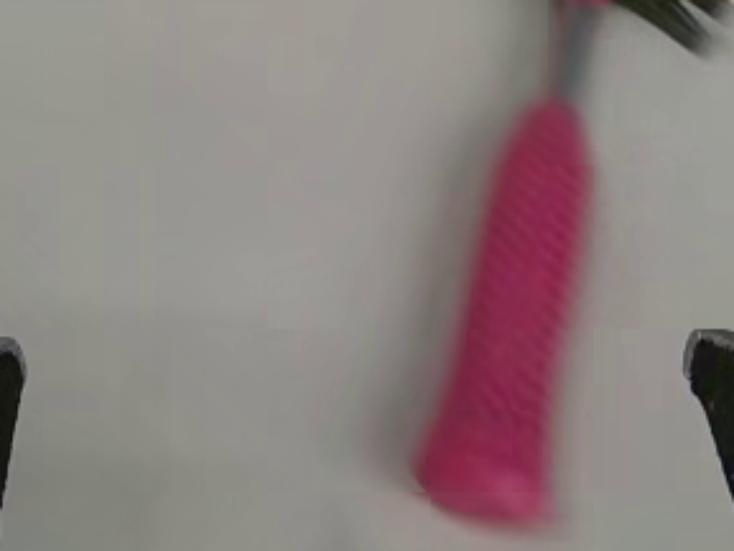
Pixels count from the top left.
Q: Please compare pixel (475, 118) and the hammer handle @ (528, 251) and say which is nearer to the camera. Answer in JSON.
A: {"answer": "hammer handle @ (528, 251)"}
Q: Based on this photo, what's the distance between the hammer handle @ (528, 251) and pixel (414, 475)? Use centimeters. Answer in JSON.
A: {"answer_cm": 5.1}
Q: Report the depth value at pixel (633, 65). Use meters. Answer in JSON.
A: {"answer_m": 0.251}
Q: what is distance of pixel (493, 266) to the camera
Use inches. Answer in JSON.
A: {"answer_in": 7.7}
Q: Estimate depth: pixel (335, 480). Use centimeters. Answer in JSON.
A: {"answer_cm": 17.3}
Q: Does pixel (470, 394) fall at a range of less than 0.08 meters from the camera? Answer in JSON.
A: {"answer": false}
